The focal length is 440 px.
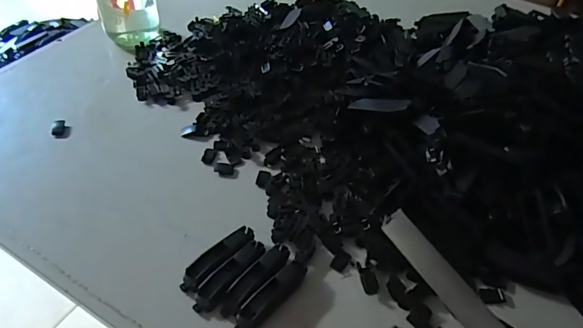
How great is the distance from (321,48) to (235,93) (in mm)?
144

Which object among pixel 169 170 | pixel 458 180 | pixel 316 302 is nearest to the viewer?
pixel 316 302

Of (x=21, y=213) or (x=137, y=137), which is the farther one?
(x=137, y=137)

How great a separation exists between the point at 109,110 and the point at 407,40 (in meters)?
0.405

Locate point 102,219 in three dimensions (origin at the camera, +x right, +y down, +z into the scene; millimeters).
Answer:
(-179, 52, 413)

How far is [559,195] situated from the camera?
15.40 inches

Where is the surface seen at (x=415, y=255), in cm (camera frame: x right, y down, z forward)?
(7.7, 5.6, 27.0)

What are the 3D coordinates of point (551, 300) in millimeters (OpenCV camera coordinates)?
(223, 117, 375)

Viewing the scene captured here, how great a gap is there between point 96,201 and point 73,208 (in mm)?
22

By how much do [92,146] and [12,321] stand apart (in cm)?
67.2

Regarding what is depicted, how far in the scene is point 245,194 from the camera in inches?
17.22

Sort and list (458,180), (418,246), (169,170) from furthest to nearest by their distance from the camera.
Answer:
(169,170), (458,180), (418,246)

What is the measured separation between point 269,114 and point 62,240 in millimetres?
250

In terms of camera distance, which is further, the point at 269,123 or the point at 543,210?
the point at 269,123

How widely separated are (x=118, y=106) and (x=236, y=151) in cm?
16.0

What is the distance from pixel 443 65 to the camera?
1.725 ft

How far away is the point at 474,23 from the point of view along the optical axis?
63.6cm

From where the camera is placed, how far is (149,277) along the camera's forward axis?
373 mm

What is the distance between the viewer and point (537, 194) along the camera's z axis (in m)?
0.395

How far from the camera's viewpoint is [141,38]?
0.618 metres

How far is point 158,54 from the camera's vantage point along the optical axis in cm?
58.0

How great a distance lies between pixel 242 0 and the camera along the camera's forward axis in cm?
68.9

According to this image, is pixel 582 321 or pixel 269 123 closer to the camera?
pixel 582 321
